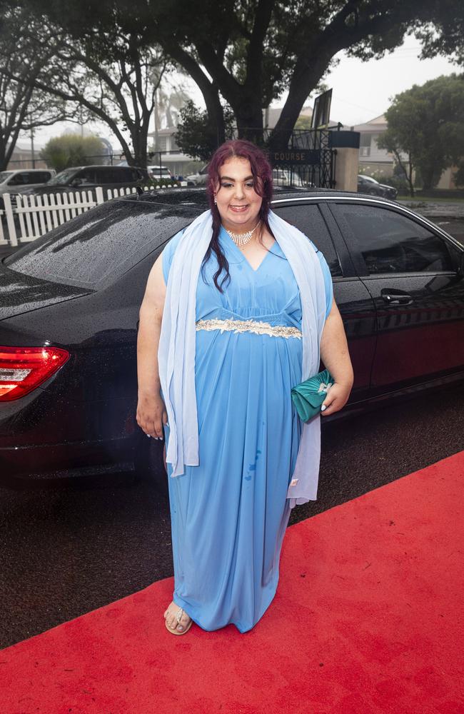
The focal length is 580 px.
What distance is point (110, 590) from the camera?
8.22 feet

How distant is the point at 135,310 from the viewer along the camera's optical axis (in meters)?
2.68

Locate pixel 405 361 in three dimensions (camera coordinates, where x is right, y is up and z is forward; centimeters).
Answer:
(111, -3, 373)

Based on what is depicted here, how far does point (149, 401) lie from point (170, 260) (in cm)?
52

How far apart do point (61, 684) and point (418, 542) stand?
1.72 m

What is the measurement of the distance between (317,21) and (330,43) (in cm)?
190

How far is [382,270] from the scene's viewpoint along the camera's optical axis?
362 centimetres

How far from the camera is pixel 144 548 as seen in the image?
2803mm

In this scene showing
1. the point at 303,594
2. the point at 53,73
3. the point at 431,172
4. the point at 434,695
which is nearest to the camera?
the point at 434,695

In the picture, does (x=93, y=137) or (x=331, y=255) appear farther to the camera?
(x=93, y=137)

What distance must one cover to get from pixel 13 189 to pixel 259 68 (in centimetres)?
830

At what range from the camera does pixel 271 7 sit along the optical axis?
1499 centimetres

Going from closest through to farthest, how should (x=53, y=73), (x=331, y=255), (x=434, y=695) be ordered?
1. (x=434, y=695)
2. (x=331, y=255)
3. (x=53, y=73)

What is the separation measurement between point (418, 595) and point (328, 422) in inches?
46.4

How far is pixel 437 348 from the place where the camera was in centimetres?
393

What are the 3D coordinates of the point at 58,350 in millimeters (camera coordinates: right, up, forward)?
(-735, 29, 2480)

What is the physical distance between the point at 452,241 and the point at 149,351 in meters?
2.81

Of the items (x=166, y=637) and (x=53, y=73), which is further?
(x=53, y=73)

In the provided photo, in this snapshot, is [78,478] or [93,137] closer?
[78,478]

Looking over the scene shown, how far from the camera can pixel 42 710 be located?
1.92 m

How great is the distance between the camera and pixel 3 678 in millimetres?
2041

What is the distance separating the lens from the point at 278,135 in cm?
1523

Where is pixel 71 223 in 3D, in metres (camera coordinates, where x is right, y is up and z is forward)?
(-1.00, 0.82, 3.61)
